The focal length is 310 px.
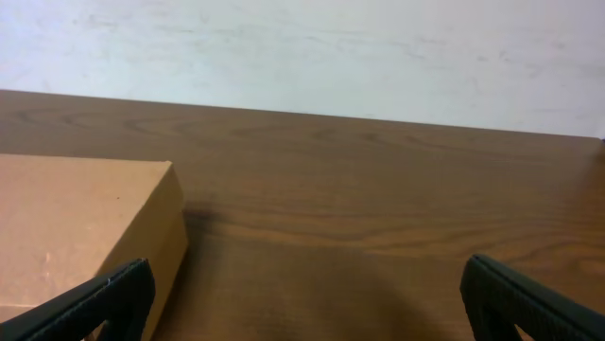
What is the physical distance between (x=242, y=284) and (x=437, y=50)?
47.8 centimetres

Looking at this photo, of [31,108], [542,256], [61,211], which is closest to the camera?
[61,211]

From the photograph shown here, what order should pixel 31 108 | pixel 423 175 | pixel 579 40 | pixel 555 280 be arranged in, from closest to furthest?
pixel 555 280
pixel 423 175
pixel 579 40
pixel 31 108

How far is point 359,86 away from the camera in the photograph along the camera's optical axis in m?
0.55

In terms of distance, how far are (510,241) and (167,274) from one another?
35.7cm

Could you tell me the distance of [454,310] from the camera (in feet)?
0.87

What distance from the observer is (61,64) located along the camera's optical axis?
0.57 metres

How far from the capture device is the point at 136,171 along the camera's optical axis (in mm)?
232

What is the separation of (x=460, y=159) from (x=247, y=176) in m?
0.34

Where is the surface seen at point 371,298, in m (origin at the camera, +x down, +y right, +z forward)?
(0.115, 0.063, 0.271)

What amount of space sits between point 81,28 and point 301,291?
580 millimetres

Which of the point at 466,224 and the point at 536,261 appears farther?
the point at 466,224

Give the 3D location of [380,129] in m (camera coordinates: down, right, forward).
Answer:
(-0.074, 0.149, 0.567)

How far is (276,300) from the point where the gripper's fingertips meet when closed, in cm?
18.8

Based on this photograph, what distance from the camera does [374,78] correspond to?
0.54 meters

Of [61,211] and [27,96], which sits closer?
[61,211]

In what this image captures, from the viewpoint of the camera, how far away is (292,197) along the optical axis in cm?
38.5

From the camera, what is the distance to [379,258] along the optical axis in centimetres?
31.0

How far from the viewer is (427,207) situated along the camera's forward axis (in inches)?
15.06

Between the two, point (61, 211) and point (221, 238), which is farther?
point (221, 238)

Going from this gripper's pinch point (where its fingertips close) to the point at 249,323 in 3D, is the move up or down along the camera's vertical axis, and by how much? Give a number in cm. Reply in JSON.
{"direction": "down", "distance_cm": 8.9}

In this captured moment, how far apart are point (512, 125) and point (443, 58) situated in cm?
20.3

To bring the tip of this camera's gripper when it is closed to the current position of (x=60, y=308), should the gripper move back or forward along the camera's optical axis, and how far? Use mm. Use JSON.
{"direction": "back", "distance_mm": 32}

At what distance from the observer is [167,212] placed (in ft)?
0.79

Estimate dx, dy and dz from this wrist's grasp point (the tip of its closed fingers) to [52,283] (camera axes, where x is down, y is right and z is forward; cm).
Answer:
(2.1, -12.1, 5.4)

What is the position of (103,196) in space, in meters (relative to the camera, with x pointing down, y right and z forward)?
(0.018, -0.132, 0.205)

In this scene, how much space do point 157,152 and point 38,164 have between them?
0.705ft
